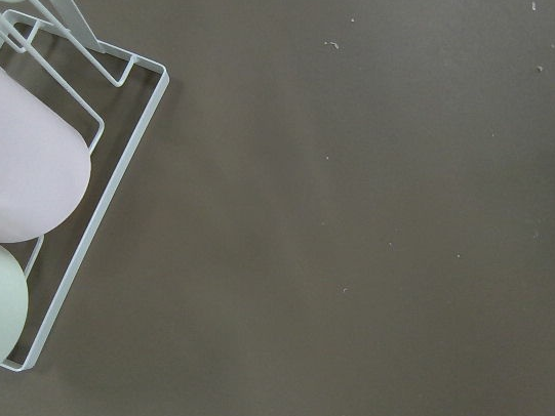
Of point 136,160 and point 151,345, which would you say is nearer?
point 151,345

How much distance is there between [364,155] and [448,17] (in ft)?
0.442

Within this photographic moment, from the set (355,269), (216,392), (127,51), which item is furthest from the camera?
(127,51)

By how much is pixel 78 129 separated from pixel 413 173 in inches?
9.60

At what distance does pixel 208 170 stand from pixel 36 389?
0.600 feet

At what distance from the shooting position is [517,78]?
368 mm

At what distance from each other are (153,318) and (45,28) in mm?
231

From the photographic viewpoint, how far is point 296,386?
31.1cm

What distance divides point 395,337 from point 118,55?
283mm

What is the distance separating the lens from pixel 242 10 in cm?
37.2

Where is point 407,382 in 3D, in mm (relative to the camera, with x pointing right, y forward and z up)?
(86, 314, -115)

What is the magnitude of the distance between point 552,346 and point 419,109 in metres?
0.190

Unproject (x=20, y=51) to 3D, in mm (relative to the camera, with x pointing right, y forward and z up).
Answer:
(-189, 348, 115)

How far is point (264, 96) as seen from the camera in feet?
1.168

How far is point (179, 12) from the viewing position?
369mm

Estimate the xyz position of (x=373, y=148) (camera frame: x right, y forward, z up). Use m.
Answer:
(0.070, 0.350, 0.044)

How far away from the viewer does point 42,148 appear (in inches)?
8.60

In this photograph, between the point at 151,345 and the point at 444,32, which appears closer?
the point at 151,345

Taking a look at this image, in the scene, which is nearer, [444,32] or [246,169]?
[246,169]

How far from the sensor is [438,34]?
1.227ft

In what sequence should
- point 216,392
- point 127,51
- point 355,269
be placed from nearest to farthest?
point 216,392 < point 355,269 < point 127,51

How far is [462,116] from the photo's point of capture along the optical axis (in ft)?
1.178

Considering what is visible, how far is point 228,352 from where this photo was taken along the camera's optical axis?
1.029 feet
